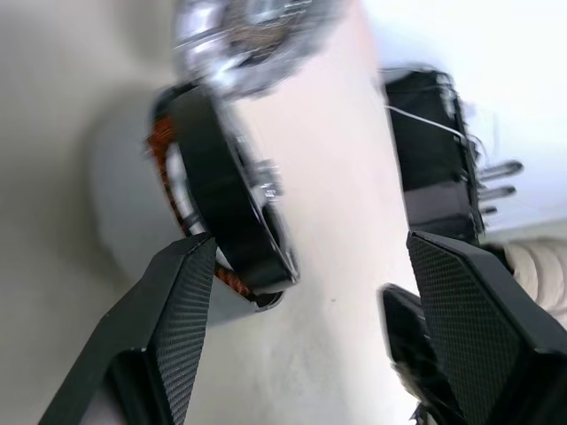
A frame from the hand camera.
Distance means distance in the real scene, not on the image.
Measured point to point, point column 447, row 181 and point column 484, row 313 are 0.932 m apart.
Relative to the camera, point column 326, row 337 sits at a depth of 0.262 m.
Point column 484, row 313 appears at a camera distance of 0.066 m.
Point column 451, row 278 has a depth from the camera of 0.079 m.
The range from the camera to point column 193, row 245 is 0.084 m.
